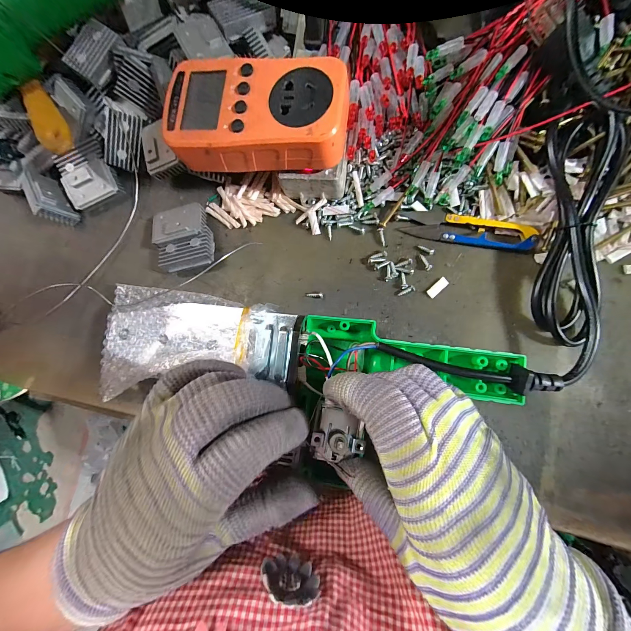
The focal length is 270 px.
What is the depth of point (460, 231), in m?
0.208
